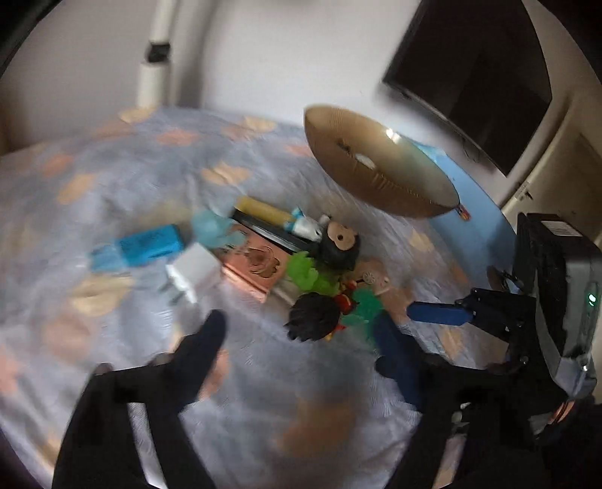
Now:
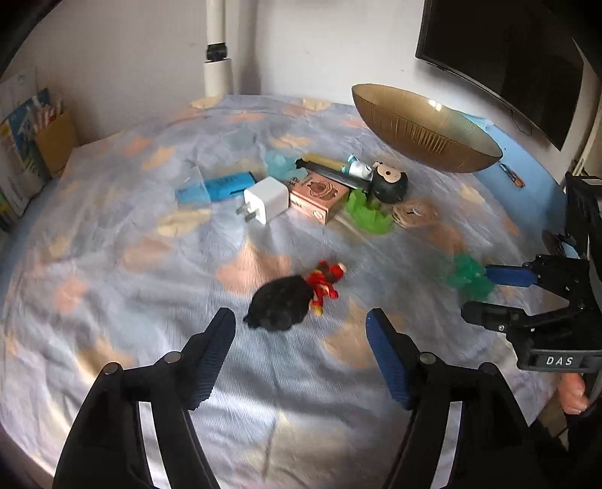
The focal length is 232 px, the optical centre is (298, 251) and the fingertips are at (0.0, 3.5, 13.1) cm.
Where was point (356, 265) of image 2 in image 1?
[301, 355]
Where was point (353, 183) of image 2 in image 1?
[297, 246]
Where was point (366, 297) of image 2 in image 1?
[313, 392]
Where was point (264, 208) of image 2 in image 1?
[193, 290]
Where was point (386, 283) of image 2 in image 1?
[333, 371]
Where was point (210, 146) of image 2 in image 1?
[133, 178]
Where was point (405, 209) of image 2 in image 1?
[354, 277]
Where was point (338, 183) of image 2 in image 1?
[279, 248]
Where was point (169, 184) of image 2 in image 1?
[86, 232]
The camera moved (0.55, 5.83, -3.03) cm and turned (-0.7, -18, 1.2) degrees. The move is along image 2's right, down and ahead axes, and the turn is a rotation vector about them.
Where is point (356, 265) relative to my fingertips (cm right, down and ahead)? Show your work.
Match in image 1: (301, 355)
Lens distortion: small
With the camera's turn undone = (301, 355) rotated by (0.7, 18, -1.2) degrees = (379, 357)
Parallax in y = 357 - 265 = 92 px
Pixels from centre = 357 - 251 = 106 px
Depth = (focal length * move down - pixels from centre * move ahead) / parallax = (232 * 5.83 - 106 * (-3.03)) / 92 = (1352.56 - (-321.18)) / 92 = 1673.74 / 92 = 18.2 cm
Right of the camera ~ 4.7 cm
Down from the camera ~ 1.1 cm
From the fingertips = (right, down, depth) - fingertips = (4.7, 1.1, 18.2) - (0.0, 3.5, 13.1) = (4.7, -2.4, 5.1) cm
Between the fingers? no
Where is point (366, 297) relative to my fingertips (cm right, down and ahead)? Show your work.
Match in image 1: (313, 392)
Lens distortion: too large to triangulate
Estimated depth ~ 15.6 cm
Right of the camera ~ 4.8 cm
Down from the camera ~ 3.2 cm
From the fingertips = (right, down, depth) - fingertips = (4.8, 3.2, 15.6) - (0.0, 3.5, 13.1) = (4.8, -0.3, 2.5) cm
Between the fingers? no
